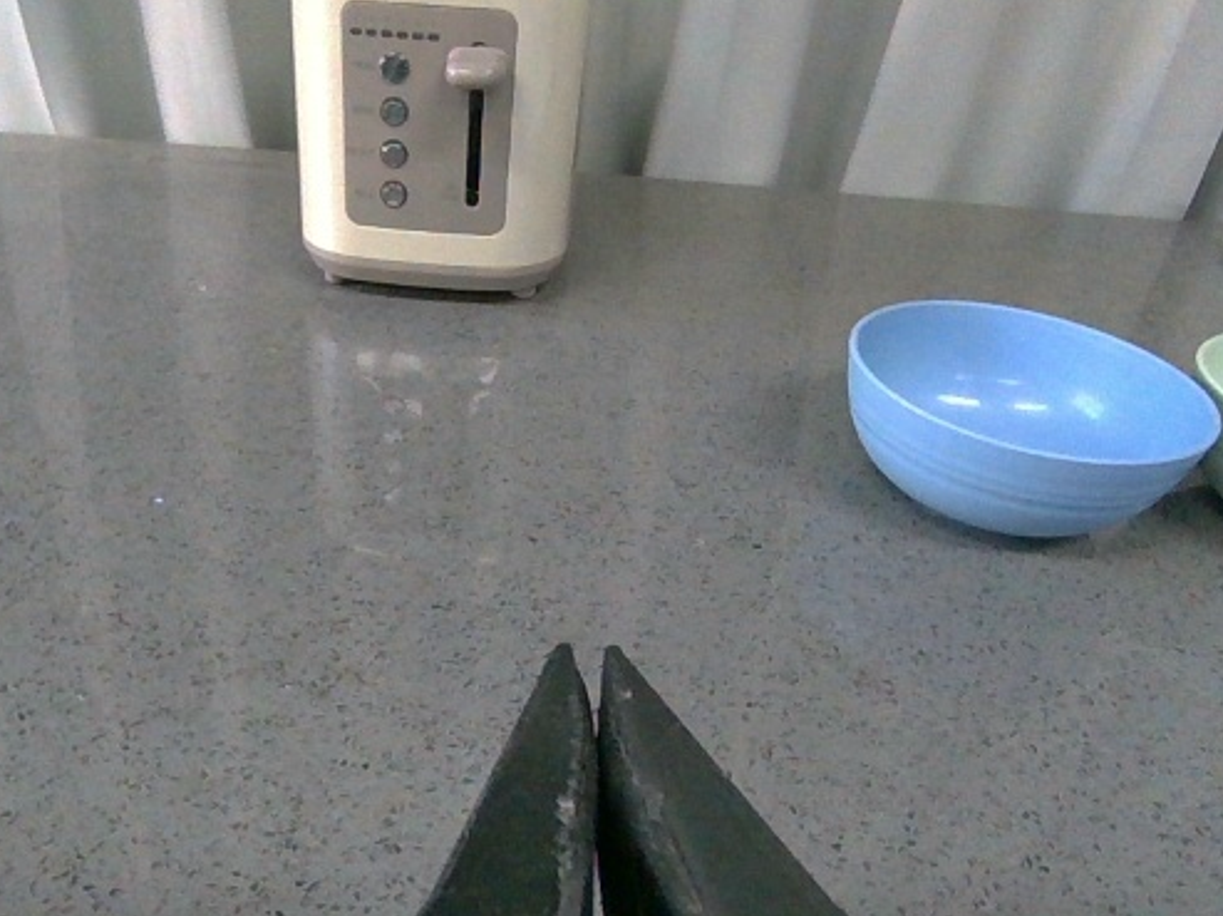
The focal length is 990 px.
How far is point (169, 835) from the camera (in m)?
0.253
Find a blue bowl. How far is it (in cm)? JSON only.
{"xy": [1018, 420], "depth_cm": 42.6}
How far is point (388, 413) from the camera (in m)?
0.445
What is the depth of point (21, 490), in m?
0.382
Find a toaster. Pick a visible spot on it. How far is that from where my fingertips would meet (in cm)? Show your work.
Where the fingertips would meet: at (567, 683), depth ≈ 10.2 cm
Toaster: at (440, 13), depth ≈ 45.8 cm
Ahead = object depth - fingertip depth = 45.8 - 10.2 = 35.6 cm
Right of the fingertips ≈ -2.8 cm
Down from the fingertips ≈ -23.5 cm
Distance = √(ahead² + right² + down²) = √(35.6² + (-2.8)² + (-23.5)²) = 42.7 cm
